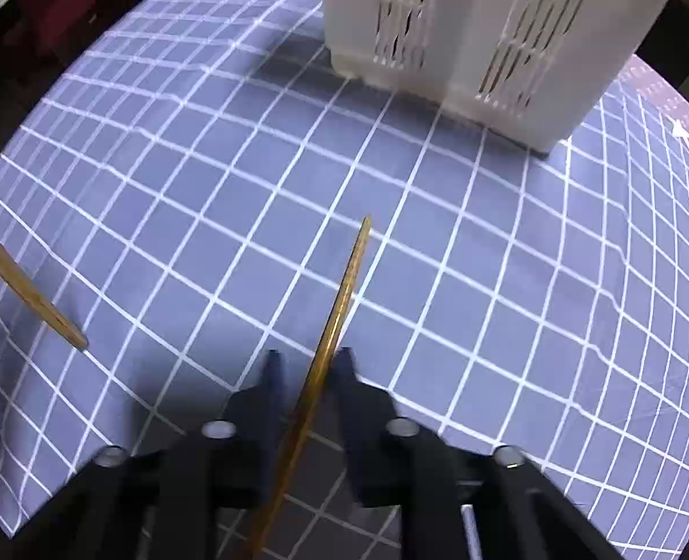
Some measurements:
Q1. Determine whether the holder at (490, 14) is positioned farther from the camera than the spot at (438, 85). Write 1 for yes and 0 for no.
A1. 0

Q2. Along the viewing direction, how far away is the spot at (491, 386) (millimeters)?
A2. 131

Q3. When you look at this picture and think about how far things are from the camera, which would you say is nearer, the spot at (73, 244) or the spot at (310, 62)?
A3. spot at (73, 244)

Q4. What's the depth of the checked tablecloth at (192, 220) in this frame (millimeters)?
A4. 147

Q5. From this vantage point, how far off is the spot at (543, 214) (millimeters)?
A5. 152

Q6. What depth does the camera see the spot at (341, 288) at (millimeters)?
A6. 140

Q7. Give the depth of the spot at (298, 542) relative to the camera. I need it in millimeters.
A7. 112

Q8. need distance the holder at (490, 14) to the checked tablecloth at (192, 220)
I need it in millimeters.
A8. 157

